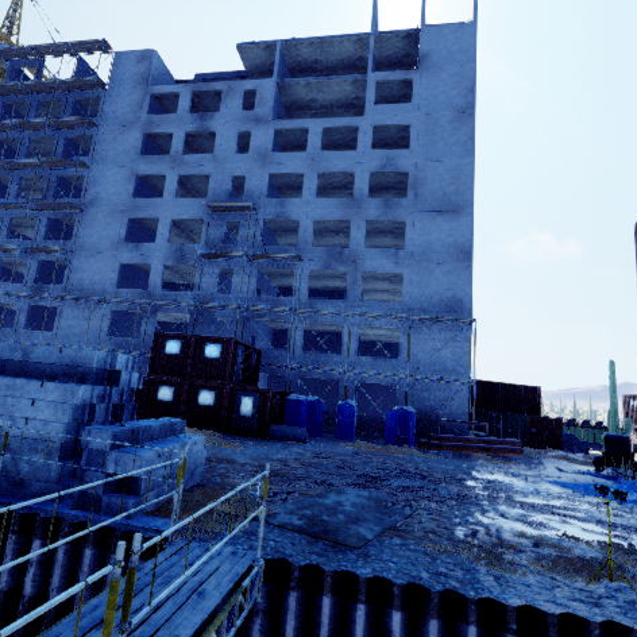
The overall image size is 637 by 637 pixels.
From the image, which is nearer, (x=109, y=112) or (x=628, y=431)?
(x=628, y=431)

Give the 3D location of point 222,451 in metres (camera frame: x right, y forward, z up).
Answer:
(-3.85, 16.94, -5.21)

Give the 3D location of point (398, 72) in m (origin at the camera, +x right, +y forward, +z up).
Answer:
(6.32, 34.53, 19.76)

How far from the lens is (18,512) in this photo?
290 inches

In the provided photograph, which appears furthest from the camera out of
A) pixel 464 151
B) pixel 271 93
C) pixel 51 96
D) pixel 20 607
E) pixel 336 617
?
pixel 51 96

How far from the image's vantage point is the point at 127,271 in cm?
3665

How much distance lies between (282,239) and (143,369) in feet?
54.4

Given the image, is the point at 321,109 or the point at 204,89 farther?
the point at 321,109

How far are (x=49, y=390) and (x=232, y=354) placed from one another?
15.6 metres

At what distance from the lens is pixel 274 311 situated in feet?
106

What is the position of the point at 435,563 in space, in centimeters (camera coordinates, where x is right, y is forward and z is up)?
(191, 744, -406)

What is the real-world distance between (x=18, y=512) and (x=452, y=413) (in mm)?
26245

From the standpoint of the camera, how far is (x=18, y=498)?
797 centimetres

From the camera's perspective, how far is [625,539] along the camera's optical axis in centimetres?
1054

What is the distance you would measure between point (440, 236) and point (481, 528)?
80.8 feet

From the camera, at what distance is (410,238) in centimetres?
3191

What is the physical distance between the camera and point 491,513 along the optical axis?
11.6m

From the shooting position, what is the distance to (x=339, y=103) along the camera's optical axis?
38.3 m

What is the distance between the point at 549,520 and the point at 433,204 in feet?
81.2

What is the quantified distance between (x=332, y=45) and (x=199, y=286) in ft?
78.6

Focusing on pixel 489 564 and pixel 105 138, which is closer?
pixel 489 564

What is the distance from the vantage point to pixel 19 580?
7260 mm

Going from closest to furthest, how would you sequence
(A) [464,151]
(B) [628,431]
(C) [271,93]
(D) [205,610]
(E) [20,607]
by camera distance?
1. (D) [205,610]
2. (E) [20,607]
3. (B) [628,431]
4. (A) [464,151]
5. (C) [271,93]
